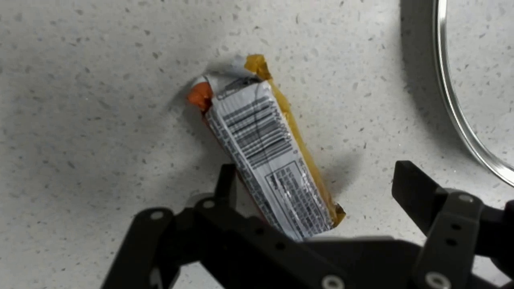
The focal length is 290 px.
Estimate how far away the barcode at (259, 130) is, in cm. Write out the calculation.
True size ~ 3.2 cm
Endpoints: (246, 105), (273, 158)
Size in the image = sqrt((273 - 246)**2 + (158 - 105)**2) = 59 px
Distance from the camera = focal length * true size / size in the image = 290 * 3.2 / 59 = 15.7 cm
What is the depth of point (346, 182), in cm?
19.3
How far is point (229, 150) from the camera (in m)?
0.152
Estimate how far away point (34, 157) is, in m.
0.175
